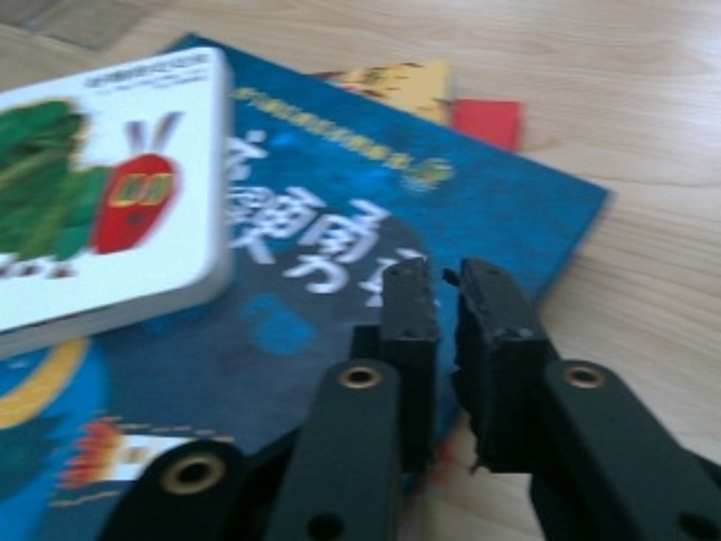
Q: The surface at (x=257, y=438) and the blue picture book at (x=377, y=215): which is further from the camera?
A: the blue picture book at (x=377, y=215)
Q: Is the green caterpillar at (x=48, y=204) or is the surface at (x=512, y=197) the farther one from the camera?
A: the green caterpillar at (x=48, y=204)
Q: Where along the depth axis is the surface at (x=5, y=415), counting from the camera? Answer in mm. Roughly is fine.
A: 147 millimeters
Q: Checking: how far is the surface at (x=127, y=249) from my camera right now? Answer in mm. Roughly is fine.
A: 157 millimeters
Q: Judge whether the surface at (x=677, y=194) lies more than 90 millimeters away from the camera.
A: yes
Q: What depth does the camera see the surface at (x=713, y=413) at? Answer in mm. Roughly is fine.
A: 127 millimeters
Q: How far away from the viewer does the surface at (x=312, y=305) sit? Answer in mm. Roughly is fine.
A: 143 millimeters
